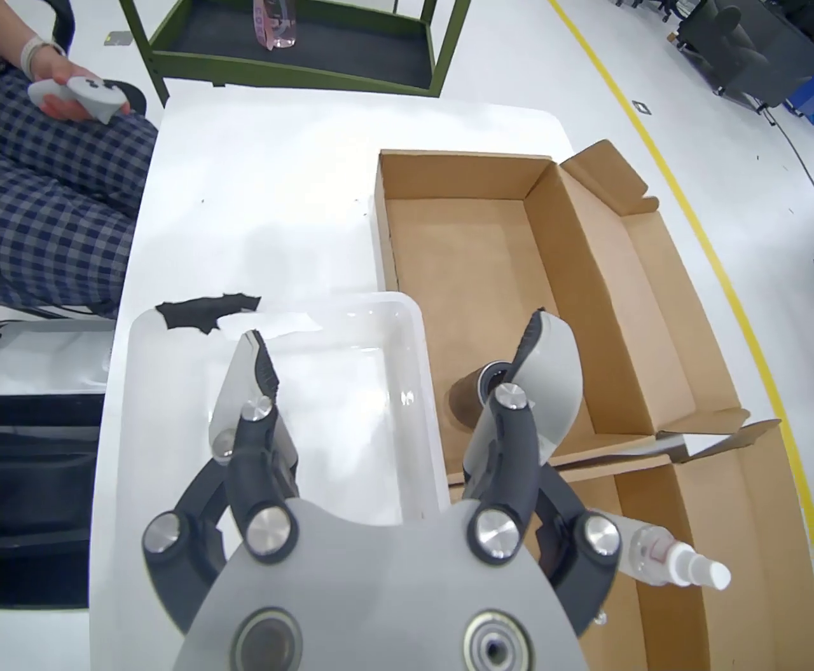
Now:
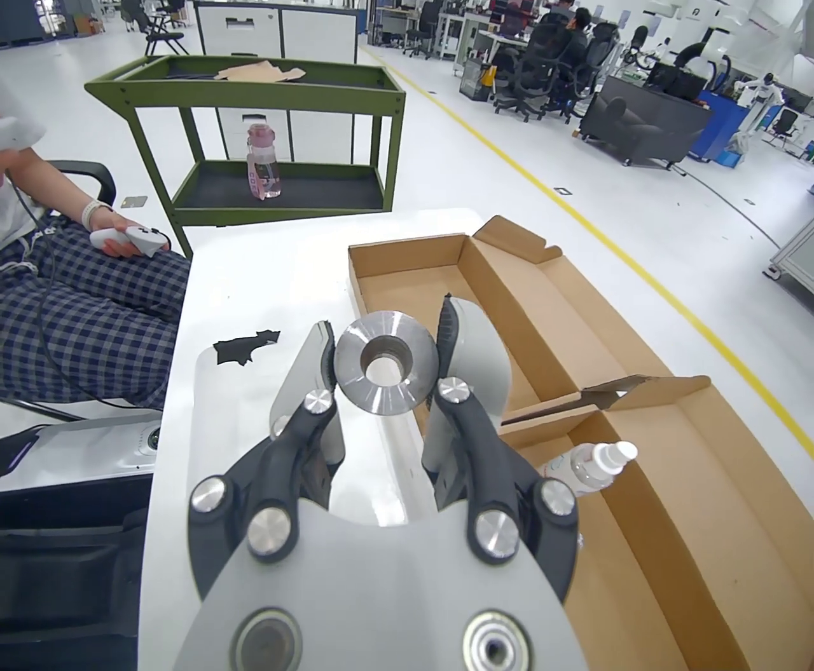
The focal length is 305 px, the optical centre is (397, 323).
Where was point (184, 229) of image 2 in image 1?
[165, 81]
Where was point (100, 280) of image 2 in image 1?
[45, 152]
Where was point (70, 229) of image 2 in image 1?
[10, 77]
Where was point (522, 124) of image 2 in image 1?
[613, 7]
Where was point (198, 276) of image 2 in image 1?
[166, 161]
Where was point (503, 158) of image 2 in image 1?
[582, 47]
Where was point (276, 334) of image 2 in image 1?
[254, 300]
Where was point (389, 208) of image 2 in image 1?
[437, 91]
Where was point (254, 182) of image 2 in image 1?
[261, 22]
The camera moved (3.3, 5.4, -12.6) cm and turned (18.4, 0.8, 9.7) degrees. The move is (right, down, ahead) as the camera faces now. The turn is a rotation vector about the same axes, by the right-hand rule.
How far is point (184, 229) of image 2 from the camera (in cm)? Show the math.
In image 1: (165, 81)
Lens distortion: too large to triangulate
Depth ~ 89.0 cm
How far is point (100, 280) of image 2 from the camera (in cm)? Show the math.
In image 1: (45, 152)
Lens distortion: too large to triangulate
Depth ~ 53.1 cm
